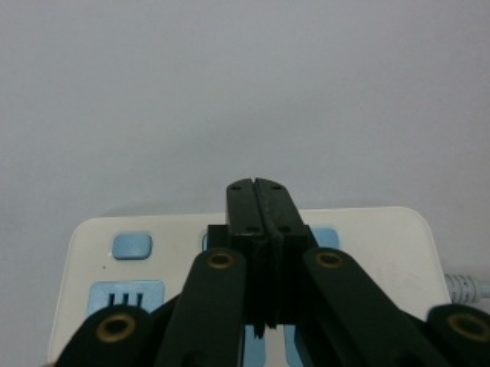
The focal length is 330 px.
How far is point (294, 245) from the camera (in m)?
0.08
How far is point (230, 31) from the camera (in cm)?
25.8
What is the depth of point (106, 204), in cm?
20.0
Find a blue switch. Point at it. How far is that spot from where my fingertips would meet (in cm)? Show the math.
Where the fingertips would meet: pixel (255, 205), depth ≈ 11.4 cm
Blue switch: pixel (132, 246), depth ≈ 15.4 cm
Ahead = object depth − fingertip depth = 15.4 − 11.4 = 4.0 cm
Right of the fingertips ≈ -5.3 cm
Down from the fingertips ≈ 2.2 cm
Total distance = √(ahead² + right² + down²) = √(4.0² + (-5.3)² + 2.2²) = 7.0 cm
